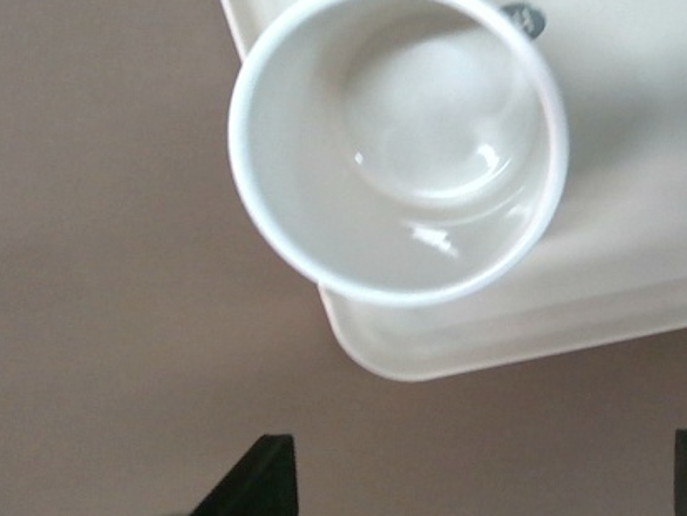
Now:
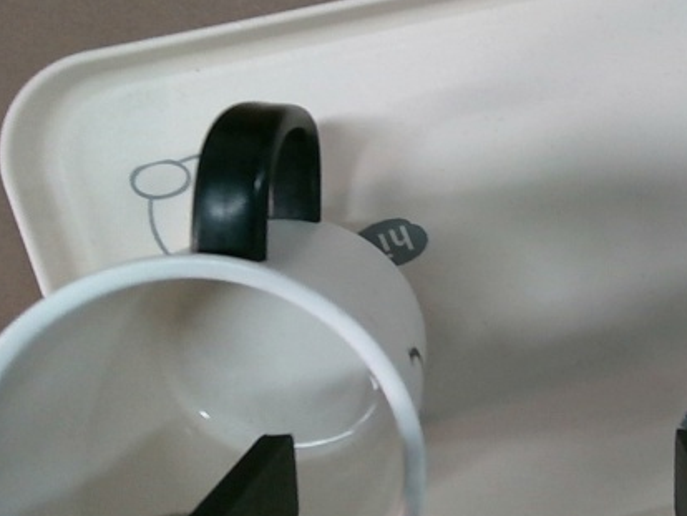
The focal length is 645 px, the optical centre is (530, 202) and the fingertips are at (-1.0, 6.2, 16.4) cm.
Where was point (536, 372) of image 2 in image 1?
[633, 143]
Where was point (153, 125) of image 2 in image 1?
out of view
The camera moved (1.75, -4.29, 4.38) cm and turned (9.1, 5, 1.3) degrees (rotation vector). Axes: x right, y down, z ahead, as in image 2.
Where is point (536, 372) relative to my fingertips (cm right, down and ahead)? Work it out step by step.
Match in image 1: (633, 143)
Lens distortion: small
Corrected for the turn = (633, 143) rotated by (-9.1, -5, -1.3) degrees = (575, 244)
Disparity in y = 244 - 372 = -128 px
Pixels from centre = 244 - 202 = 42 px
Depth = (focal length * move down - pixels from centre * move ahead) / disparity = (645 * (-4.29) - 42 * 4.38) / (-128) = (-2767.05 - 183.96) / (-128) = -2951.01 / (-128) = 23.1 cm
Right of the camera = (x - centre x) * depth / focal length = (536 - 530) * 23.1 / 645 = 0.2 cm
Down from the camera = (y - centre y) * depth / focal length = (372 - 202) * 23.1 / 645 = 6.1 cm
Offset = (right, down, depth) - fingertips = (0.2, 6.1, 23.1) - (-1.0, 6.2, 16.4) = (1.2, -0.1, 6.7) cm
Would closing now pinch that exact spot? no
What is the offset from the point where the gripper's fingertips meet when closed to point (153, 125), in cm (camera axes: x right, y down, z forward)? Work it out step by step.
Match in image 1: out of view, so can't triangulate
Depth by eye ≈ 20.4 cm
Right of the camera = (x - centre x) * depth / focal length = (153 - 530) * 20.4 / 645 = -11.9 cm
Down from the camera = (y - centre y) * depth / focal length = (125 - 202) * 20.4 / 645 = -2.4 cm
Offset = (right, down, depth) - fingertips = (-11.9, -2.4, 20.4) - (-1.0, 6.2, 16.4) = (-10.9, -8.6, 4.0) cm
Would closing now pinch that exact spot? no
